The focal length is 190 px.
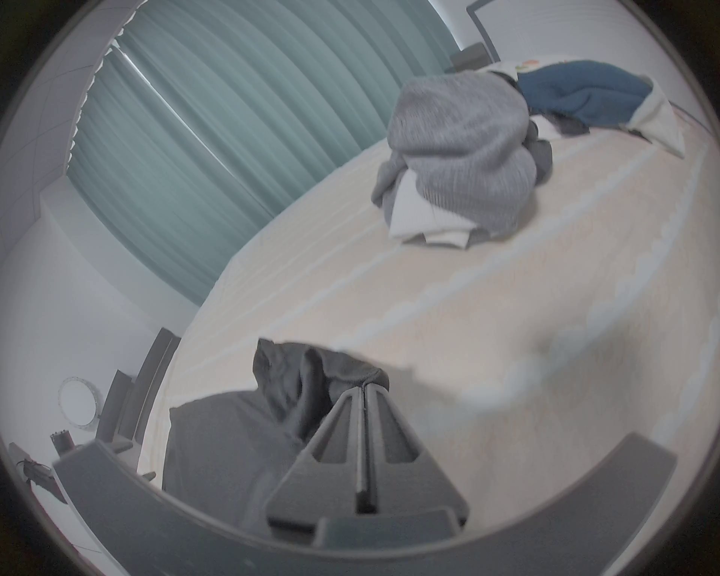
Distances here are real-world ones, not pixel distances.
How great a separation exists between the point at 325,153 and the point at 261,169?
0.446 meters

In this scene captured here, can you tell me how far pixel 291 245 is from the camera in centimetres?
42.8

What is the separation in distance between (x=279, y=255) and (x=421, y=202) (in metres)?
0.375

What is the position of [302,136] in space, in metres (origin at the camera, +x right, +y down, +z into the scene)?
(-0.352, -0.942, 0.988)

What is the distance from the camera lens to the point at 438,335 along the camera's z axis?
117 mm

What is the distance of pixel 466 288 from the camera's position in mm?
125

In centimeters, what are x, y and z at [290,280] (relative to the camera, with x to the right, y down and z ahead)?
(-11.3, -1.3, 30.7)

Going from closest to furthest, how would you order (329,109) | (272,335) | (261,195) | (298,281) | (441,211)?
(441,211)
(272,335)
(298,281)
(329,109)
(261,195)

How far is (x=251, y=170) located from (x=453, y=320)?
1510 millimetres

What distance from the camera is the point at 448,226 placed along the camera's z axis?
0.455ft

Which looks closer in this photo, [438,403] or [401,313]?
[438,403]

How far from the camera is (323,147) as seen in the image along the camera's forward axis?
1051mm

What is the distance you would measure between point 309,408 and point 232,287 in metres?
0.608

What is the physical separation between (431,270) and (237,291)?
526 millimetres

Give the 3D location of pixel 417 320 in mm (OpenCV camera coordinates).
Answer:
(41, 23, 133)

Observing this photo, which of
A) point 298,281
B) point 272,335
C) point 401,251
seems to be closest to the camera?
point 401,251

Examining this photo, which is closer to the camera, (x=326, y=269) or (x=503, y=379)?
(x=503, y=379)

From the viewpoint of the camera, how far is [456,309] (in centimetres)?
12.1

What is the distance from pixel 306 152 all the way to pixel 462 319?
4.466 ft

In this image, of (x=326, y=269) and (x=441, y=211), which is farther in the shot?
(x=326, y=269)

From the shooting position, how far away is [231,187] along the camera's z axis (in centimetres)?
115.6

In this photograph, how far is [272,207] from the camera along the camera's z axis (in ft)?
4.272

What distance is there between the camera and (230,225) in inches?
53.68
